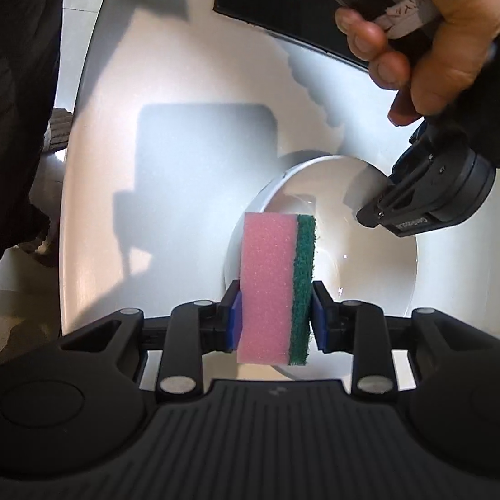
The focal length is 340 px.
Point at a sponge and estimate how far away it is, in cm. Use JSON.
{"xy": [277, 246], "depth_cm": 12.7}
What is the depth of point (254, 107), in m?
0.277
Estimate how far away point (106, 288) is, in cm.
20.7
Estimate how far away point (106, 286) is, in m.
0.207
